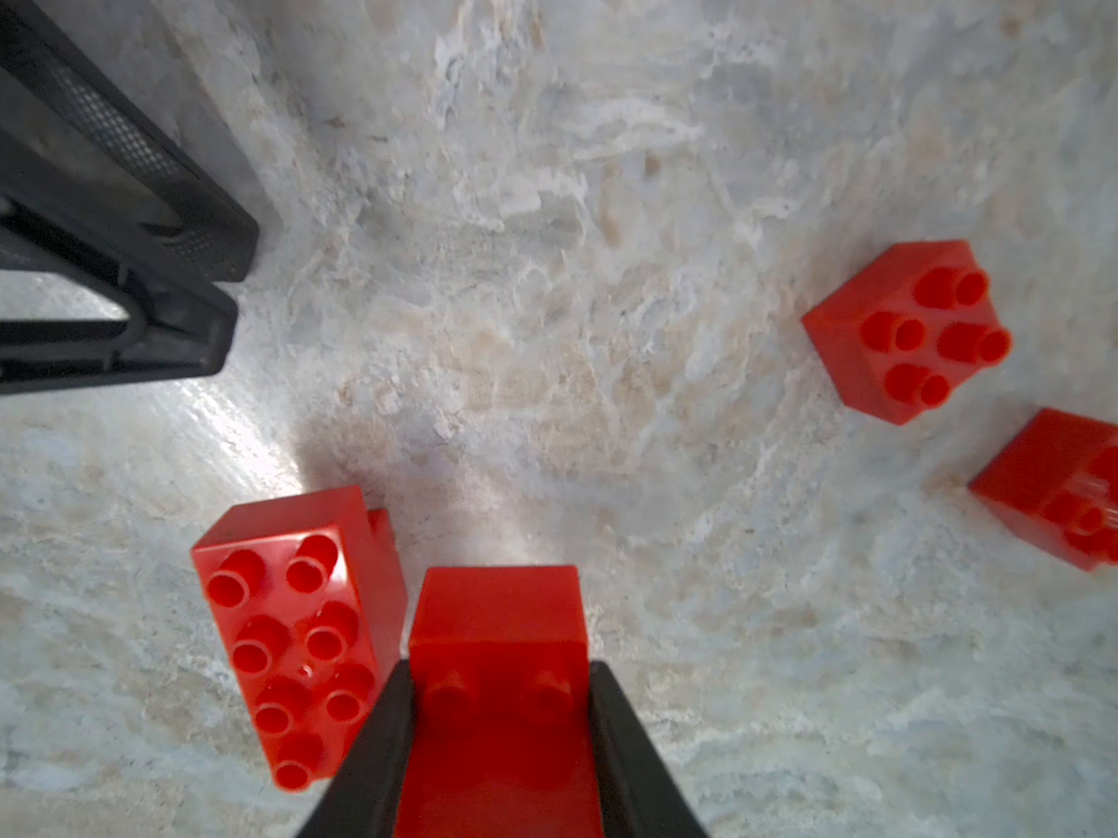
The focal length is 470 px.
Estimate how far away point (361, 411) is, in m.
0.131
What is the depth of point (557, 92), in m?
0.114
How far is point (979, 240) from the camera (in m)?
0.132
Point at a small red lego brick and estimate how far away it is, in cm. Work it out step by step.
Pixel: (502, 751)
Edge pixels: (417, 702), (587, 702)
Size in the image = 587 - 417 = 170 px
Actual size: about 2.9 cm
Distance from the camera = focal length * actual size / size in the image = 470 * 2.9 / 170 = 8.0 cm
